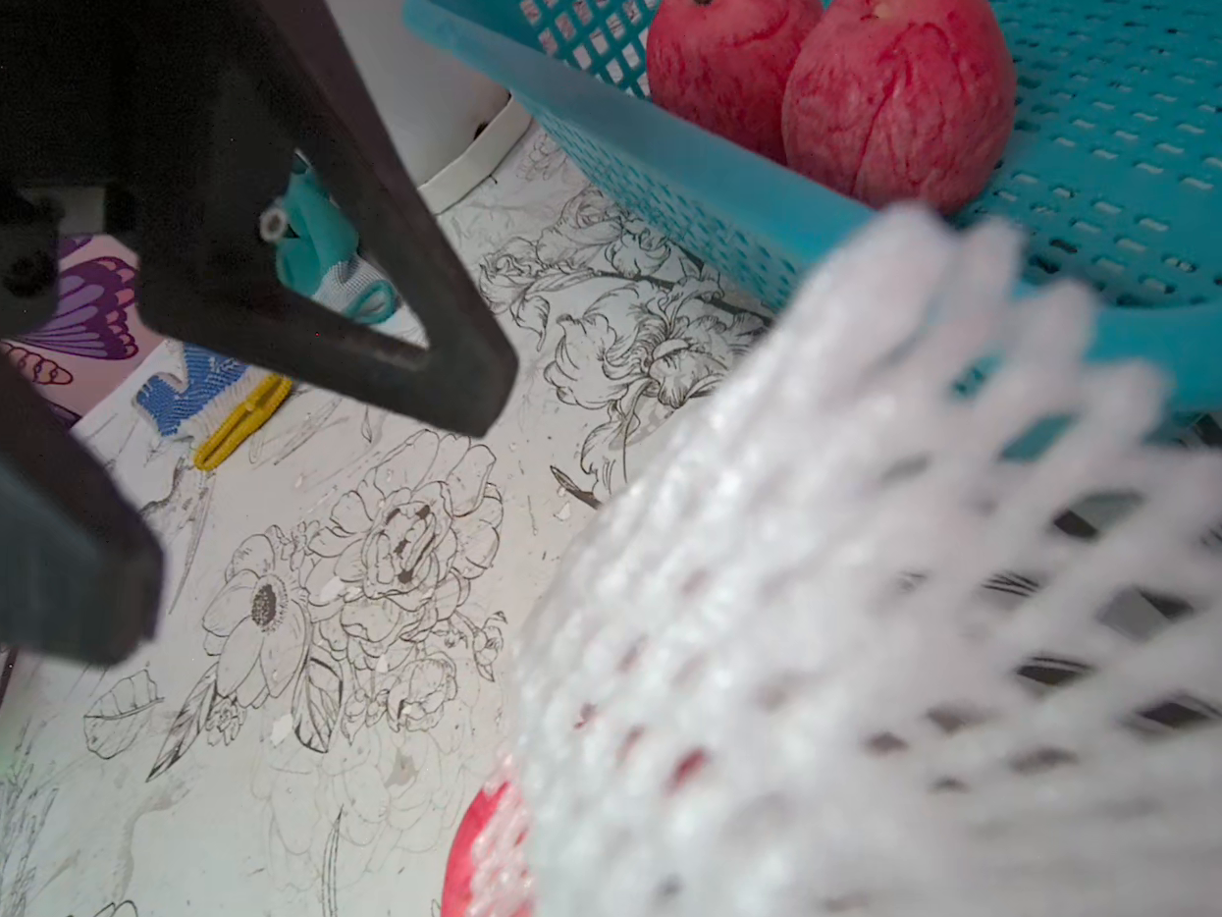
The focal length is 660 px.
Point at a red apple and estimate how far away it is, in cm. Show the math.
Position in the image: (902, 85)
Edge pixels: (807, 36), (1010, 131)
Apparent size = sqrt((1010 - 807)^2 + (131 - 36)^2) = 224 px
Real size: about 7.0 cm
Distance = focal length * real size / apparent size = 660 * 7.0 / 224 = 20.6 cm
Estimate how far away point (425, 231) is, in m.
0.101
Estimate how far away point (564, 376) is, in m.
0.293
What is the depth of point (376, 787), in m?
0.236
